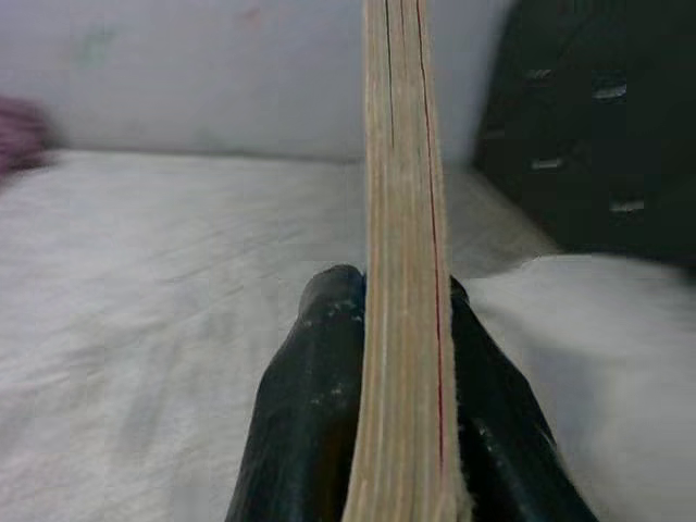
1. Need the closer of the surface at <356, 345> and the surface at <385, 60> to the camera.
the surface at <356, 345>
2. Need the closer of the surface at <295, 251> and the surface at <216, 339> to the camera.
the surface at <216, 339>
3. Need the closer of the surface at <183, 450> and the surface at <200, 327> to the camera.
the surface at <183, 450>
